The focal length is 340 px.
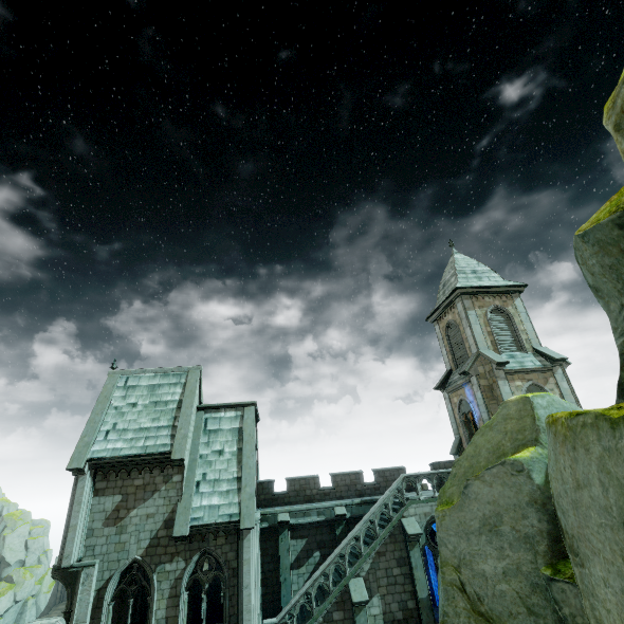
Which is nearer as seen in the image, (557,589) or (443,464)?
(557,589)

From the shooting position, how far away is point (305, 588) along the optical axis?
16.2 metres

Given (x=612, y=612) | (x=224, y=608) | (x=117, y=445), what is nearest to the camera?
(x=612, y=612)

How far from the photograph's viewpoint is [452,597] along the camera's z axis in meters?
8.07

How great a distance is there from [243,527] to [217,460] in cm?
381

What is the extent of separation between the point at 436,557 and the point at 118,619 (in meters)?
16.1

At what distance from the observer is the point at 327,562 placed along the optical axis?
1674 cm

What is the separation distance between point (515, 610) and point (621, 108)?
911 cm

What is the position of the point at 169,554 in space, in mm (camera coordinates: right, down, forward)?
(-6635, 11301, 15857)

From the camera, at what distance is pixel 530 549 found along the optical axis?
7198 mm

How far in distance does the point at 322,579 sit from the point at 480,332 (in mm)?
18012

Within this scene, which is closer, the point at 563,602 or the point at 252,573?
the point at 563,602

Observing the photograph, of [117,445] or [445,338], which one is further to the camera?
[445,338]

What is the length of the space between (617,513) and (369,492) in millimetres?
24188

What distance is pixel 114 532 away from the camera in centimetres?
1600

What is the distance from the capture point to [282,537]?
62.6 ft

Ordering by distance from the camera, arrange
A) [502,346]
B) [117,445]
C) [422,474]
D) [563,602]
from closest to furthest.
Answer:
1. [563,602]
2. [117,445]
3. [422,474]
4. [502,346]

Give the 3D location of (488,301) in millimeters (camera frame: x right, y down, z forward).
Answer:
(13196, -746, 25535)

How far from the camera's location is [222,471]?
18.2m

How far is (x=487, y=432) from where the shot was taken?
9.90 m

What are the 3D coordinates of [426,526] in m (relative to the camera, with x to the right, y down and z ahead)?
(6.04, 11.31, 18.10)

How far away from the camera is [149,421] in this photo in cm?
1872

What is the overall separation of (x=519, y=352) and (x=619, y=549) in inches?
965
